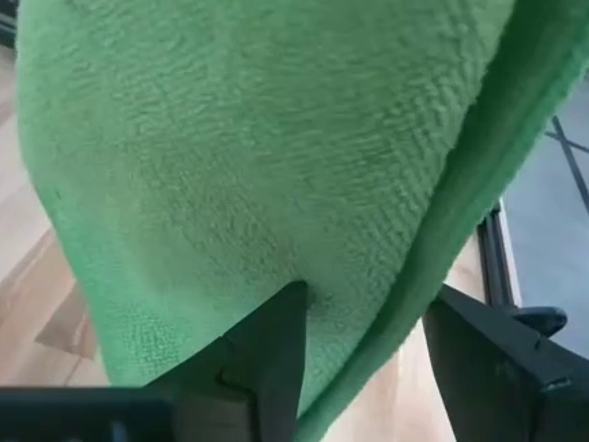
In this photo, of the spot at pixel (x=237, y=170) and the spot at pixel (x=581, y=317), the more distant one is the spot at pixel (x=581, y=317).
Taking the spot at pixel (x=327, y=207) as the reference, the spot at pixel (x=418, y=416) is farther away by 24.8 cm.
Seen from the camera, the spot at pixel (x=289, y=57) lies at a depth of 8.5 cm.
